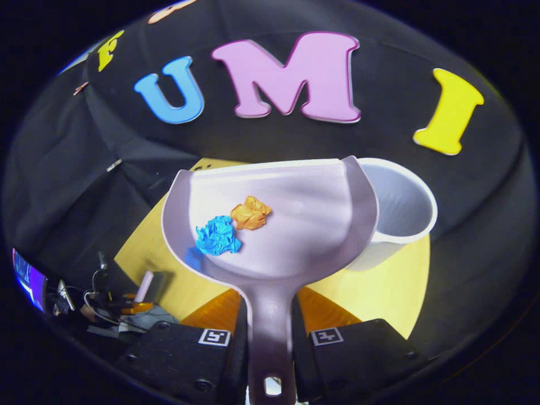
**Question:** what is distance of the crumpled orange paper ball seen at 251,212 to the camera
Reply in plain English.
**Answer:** 17.7 centimetres from the camera.

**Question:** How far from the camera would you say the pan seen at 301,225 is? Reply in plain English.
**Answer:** I'd estimate 17.2 centimetres.

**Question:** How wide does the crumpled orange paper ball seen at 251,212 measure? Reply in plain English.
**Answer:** 4.0 centimetres, roughly.

